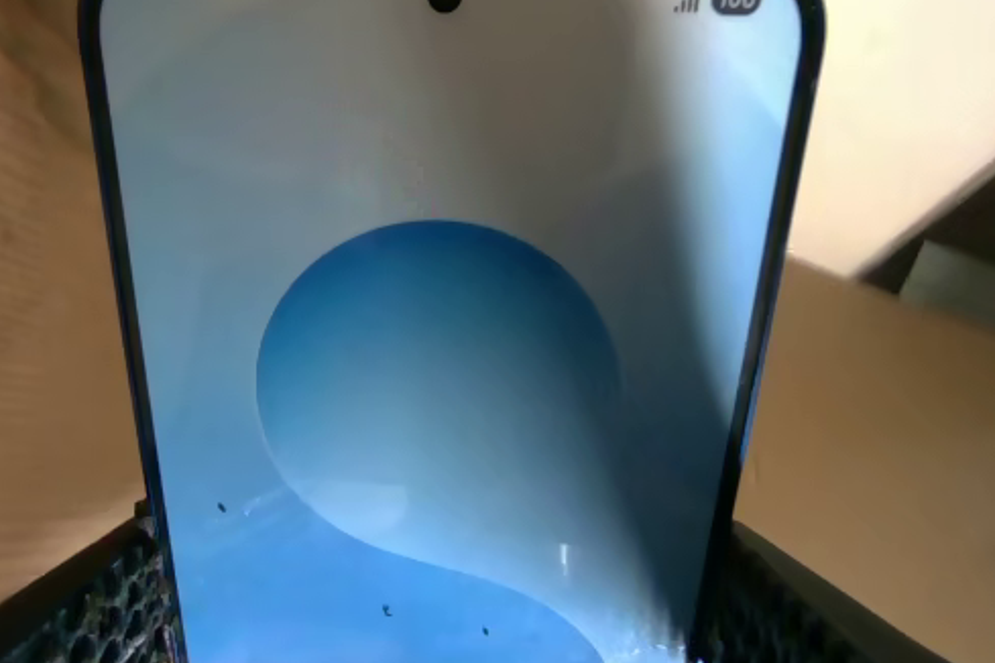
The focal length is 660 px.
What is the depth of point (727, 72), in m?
0.066
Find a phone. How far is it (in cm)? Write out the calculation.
Pixel: (450, 157)
Edge pixels: (123, 323), (768, 323)
Span in the image = 768 - 123 = 645 px
Real span ≈ 7.4 cm
Distance = focal length · real span / span in the image = 660 · 7.4 / 645 = 7.6 cm
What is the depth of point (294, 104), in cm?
6.8
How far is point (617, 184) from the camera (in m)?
0.071
